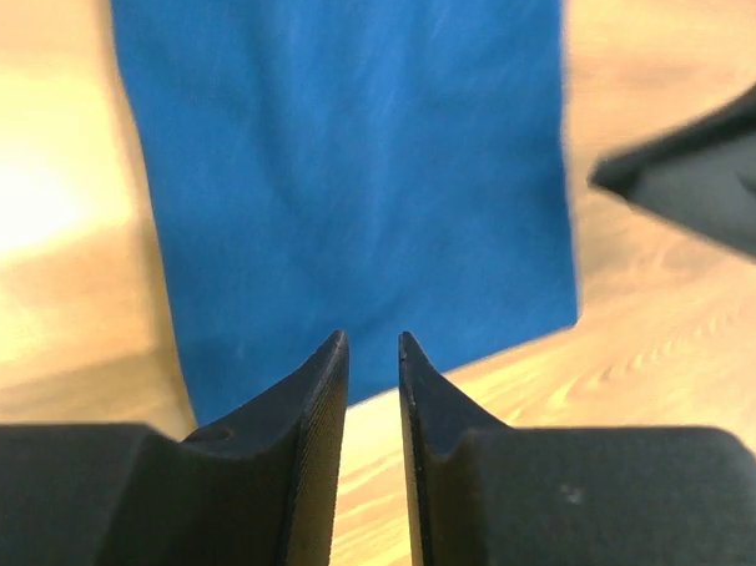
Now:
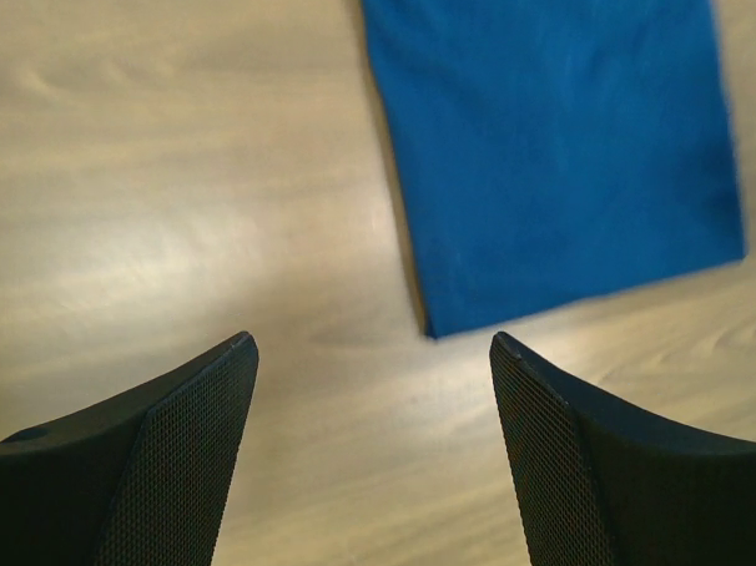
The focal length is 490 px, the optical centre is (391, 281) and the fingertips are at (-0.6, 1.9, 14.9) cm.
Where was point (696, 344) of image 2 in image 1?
[550, 397]
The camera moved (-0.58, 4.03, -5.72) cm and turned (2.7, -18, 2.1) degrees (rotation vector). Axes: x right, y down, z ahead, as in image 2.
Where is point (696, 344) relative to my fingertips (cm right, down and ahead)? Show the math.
Match in image 1: (550, 397)
Lens distortion: small
Without the rotation = (550, 397) rotated by (-2.7, 18, -2.1) degrees = (757, 435)
Parallax in y = 435 - 344 = 91 px
Pixels from centre = 435 - 281 = 154 px
Depth = (focal length · move down - pixels from centre · move ahead) / parallax = (490 · 4.03 - 154 · (-5.72)) / 91 = (1974.7 - (-880.88)) / 91 = 2855.58 / 91 = 31.4 cm
Right of the camera ≈ 19.9 cm
Down from the camera ≈ 4.1 cm
From the fingertips = (right, down, depth) - fingertips = (19.9, 4.1, 31.4) - (-0.6, 1.9, 14.9) = (20.5, 2.2, 16.5) cm
Would closing now pinch that exact spot? no
